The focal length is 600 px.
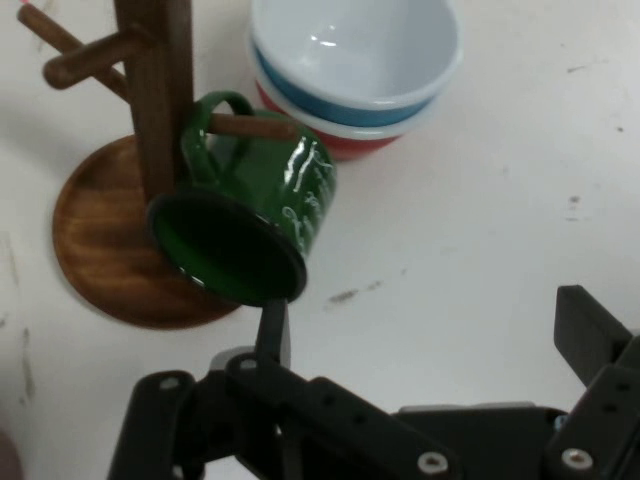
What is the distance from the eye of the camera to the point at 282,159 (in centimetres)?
31.4

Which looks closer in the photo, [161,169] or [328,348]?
[161,169]

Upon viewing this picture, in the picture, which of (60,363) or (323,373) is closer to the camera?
(60,363)

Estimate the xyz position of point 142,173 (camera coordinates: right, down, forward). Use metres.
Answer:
(-0.097, -0.036, 0.330)

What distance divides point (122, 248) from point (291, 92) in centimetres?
14.8

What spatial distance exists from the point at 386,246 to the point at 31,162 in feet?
0.832

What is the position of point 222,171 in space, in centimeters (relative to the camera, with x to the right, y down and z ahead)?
(-4.8, -3.4, 29.9)

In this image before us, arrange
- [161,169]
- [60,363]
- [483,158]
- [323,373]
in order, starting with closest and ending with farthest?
[161,169] < [60,363] < [323,373] < [483,158]

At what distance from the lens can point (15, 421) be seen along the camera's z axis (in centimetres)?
34.2

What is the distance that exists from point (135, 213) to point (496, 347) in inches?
10.53

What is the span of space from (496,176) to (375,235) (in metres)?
0.125

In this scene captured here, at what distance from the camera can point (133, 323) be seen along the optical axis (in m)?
0.378

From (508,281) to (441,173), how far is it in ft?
0.331

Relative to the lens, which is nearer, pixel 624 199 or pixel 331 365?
pixel 331 365

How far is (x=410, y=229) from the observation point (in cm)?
46.1

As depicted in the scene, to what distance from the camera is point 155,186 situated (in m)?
0.336

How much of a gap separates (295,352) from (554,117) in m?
0.324

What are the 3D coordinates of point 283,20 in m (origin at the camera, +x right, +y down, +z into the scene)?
(-0.026, -0.155, 0.429)

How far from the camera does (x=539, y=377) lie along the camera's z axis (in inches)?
17.03

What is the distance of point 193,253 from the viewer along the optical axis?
349 mm

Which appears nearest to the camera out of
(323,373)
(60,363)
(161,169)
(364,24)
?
(161,169)

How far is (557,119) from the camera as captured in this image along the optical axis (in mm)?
544

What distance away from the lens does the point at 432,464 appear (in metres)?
0.094
